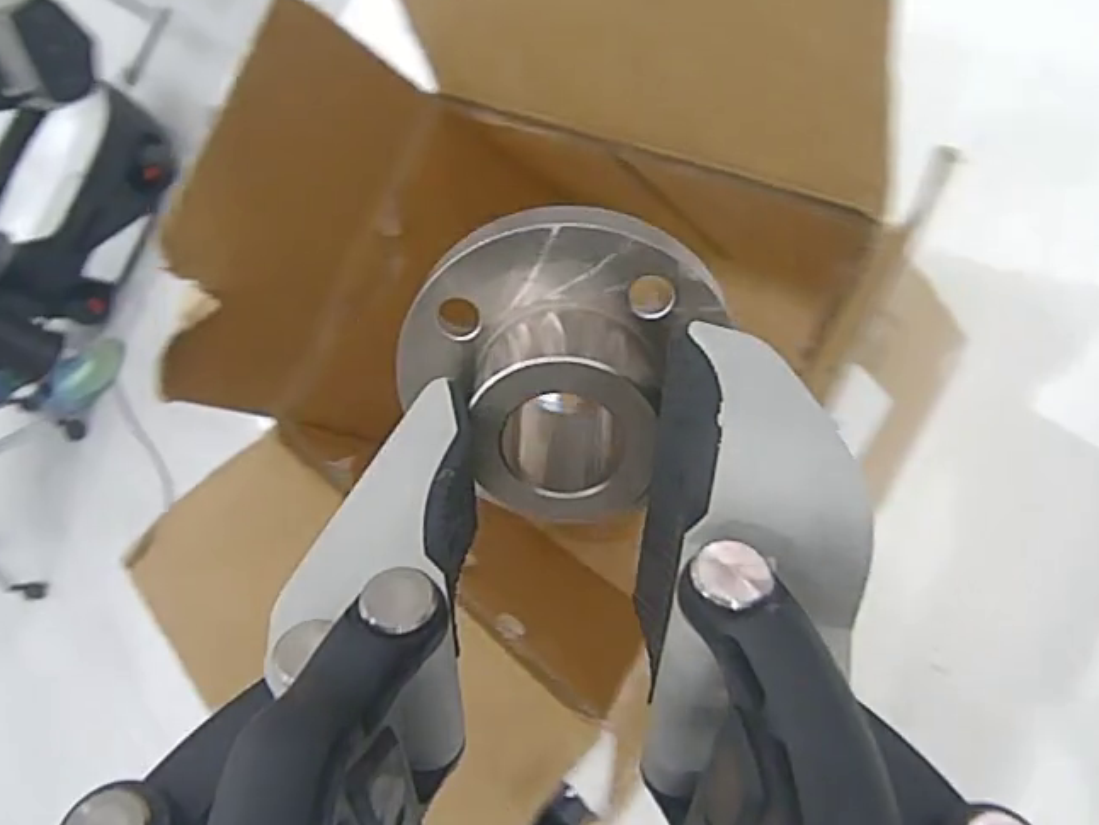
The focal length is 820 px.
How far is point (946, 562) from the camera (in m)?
0.417
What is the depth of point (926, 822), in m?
0.072
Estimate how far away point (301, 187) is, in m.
0.465
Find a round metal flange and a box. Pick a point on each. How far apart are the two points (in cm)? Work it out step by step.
Round metal flange: pixel (546, 315), depth ≈ 13.0 cm
Box: pixel (667, 53), depth ≈ 33.1 cm
Gap across the image ≈ 13.9 cm
Depth gap = 33.1 − 13.0 = 20.1 cm
Straight-line distance = √(gap across the image² + depth gap²) = √(13.9² + 20.1²) = 24.4 cm
